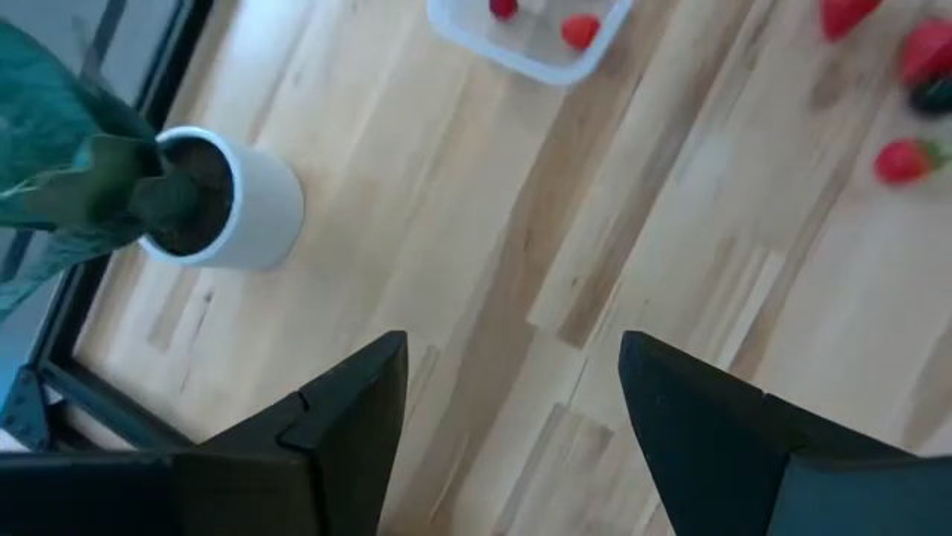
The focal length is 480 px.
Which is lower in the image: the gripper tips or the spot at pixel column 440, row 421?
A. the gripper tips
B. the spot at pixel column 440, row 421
B. the spot at pixel column 440, row 421
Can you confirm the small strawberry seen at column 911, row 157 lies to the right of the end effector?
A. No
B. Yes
B. Yes
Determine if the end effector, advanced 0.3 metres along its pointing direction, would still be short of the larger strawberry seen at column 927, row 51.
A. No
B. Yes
A. No
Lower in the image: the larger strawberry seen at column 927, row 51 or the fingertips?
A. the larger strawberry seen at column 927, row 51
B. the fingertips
B. the fingertips
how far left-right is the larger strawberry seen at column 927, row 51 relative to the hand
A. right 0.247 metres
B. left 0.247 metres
A. right 0.247 metres
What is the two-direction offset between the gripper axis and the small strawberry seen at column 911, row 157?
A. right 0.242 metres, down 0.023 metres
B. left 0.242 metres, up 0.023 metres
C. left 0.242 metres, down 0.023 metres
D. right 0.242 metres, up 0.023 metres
D. right 0.242 metres, up 0.023 metres
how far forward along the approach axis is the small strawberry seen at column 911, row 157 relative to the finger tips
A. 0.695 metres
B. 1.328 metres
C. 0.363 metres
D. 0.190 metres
D. 0.190 metres
